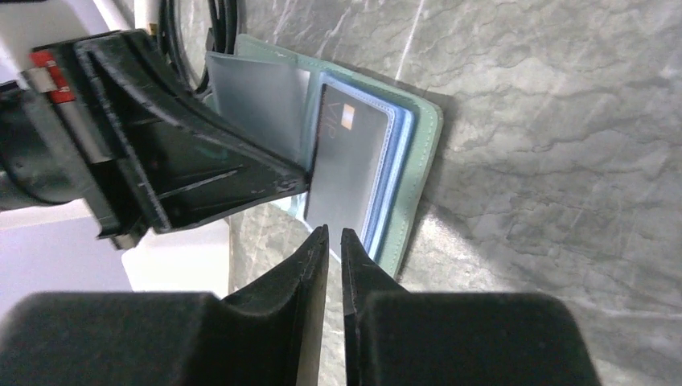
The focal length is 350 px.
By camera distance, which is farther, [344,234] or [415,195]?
[415,195]

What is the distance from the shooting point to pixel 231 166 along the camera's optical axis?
0.638 ft

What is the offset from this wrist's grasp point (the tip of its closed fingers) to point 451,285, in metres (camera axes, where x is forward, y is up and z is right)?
(0.005, -0.023, 0.052)

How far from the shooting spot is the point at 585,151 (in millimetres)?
107

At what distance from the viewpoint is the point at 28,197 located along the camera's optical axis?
17.3cm

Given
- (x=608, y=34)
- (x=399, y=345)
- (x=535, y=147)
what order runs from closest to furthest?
1. (x=399, y=345)
2. (x=608, y=34)
3. (x=535, y=147)

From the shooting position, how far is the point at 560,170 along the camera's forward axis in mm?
113

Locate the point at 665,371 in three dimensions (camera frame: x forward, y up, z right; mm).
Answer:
(101, -53, 93)

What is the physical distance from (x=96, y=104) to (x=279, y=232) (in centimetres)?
14.8

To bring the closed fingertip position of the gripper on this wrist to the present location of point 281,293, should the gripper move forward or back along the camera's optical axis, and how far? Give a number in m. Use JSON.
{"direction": "back", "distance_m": 0.071}

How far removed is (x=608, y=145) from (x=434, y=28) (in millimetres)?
76

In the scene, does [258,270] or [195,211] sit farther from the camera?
[258,270]

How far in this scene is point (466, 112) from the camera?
13.5 centimetres

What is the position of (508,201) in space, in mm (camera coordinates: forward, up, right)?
(128, -4, 59)

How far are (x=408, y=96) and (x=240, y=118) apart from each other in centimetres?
10.5

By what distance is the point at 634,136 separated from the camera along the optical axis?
9.8 cm

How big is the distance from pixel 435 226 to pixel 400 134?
1.71 inches

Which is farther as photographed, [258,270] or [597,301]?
[258,270]

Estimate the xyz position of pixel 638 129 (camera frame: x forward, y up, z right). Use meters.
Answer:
(0.096, 0.017, 0.082)

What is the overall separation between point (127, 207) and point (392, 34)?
157 millimetres

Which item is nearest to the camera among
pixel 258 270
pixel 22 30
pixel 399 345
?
pixel 399 345

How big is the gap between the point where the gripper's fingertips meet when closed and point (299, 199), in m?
0.08

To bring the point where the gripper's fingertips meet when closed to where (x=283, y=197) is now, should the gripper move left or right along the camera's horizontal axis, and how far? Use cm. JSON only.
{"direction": "left", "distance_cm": 3.2}

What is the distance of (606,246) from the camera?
10.7 cm

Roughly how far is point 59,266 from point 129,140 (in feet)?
2.44

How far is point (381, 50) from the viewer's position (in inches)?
6.35

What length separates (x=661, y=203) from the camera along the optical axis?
0.10 m
